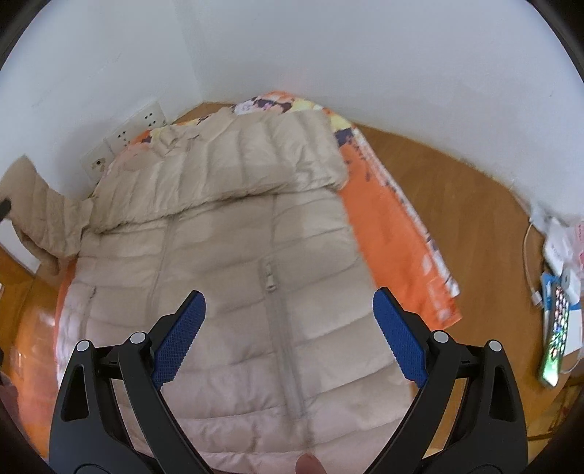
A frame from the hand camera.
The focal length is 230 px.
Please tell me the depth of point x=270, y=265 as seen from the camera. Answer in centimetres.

21.3 cm

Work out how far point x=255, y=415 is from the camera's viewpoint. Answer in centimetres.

13.4 cm

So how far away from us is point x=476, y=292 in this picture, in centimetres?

19.2 cm

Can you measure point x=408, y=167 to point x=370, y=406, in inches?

13.2 in

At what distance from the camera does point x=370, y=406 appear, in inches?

5.1 in

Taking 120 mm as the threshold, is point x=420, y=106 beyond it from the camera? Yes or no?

Yes

